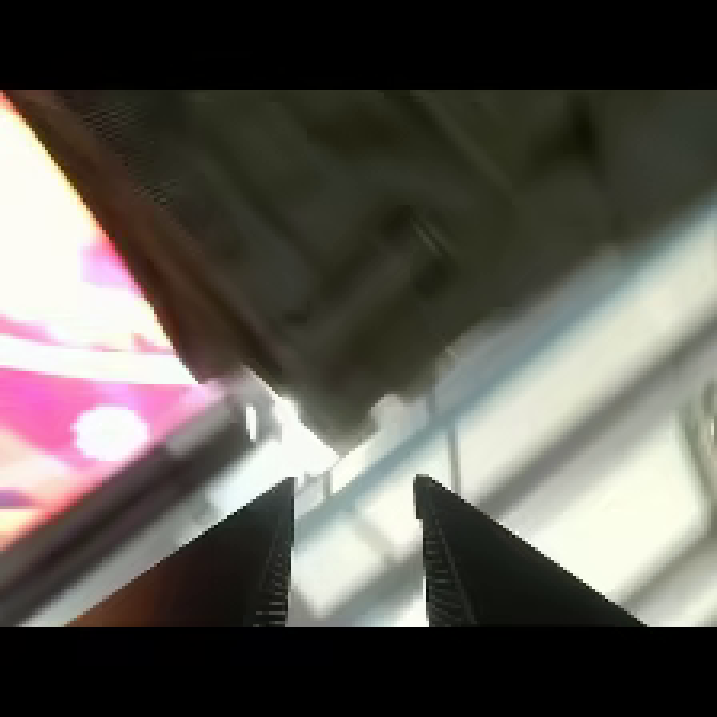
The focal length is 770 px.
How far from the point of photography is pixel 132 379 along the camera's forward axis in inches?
12.38

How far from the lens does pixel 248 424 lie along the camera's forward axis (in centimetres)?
33.8

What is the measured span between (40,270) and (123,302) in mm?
33

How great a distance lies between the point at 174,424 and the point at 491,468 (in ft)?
0.537

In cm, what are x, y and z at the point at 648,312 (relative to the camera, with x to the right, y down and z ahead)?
(15.9, -3.0, 39.1)

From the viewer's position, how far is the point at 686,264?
0.387 meters

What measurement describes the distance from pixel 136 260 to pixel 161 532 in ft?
0.410

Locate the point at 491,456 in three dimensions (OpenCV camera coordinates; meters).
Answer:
(0.079, 0.043, 0.389)

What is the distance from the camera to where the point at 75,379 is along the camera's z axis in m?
0.307

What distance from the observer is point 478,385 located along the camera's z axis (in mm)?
371

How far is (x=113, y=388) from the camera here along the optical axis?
1.029ft

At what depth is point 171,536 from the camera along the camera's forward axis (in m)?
0.347

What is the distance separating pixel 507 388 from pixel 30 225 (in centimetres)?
22.7

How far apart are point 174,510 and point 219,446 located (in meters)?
0.036

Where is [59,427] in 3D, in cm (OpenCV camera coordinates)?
(-11.2, 2.3, 31.3)

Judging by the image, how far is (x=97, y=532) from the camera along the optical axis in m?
0.336

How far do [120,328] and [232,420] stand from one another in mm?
64

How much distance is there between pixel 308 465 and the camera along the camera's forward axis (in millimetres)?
357
